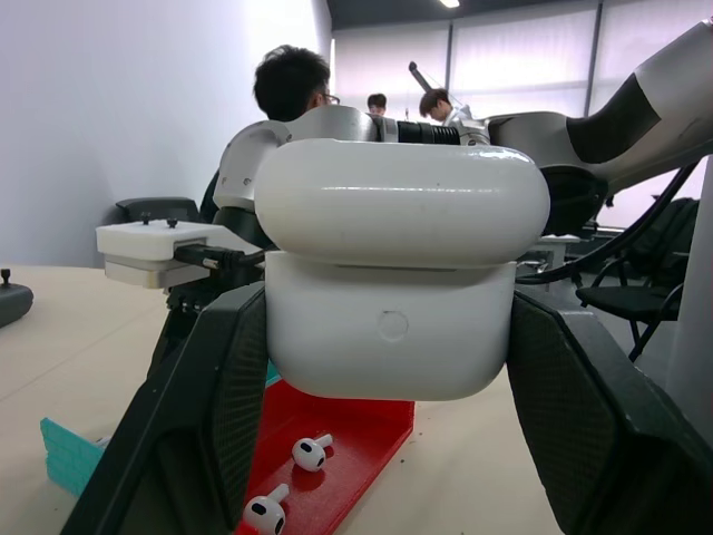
- Is the point at 259,302 nearer to the point the photo was taken from than the point at 299,448?
= Yes.
- What is the depth value of the point at 42,476 in mm? Just the number.
= 268
- Please report the distance between the lens and the point at 442,226. Measure in mm. Just the number.
= 75
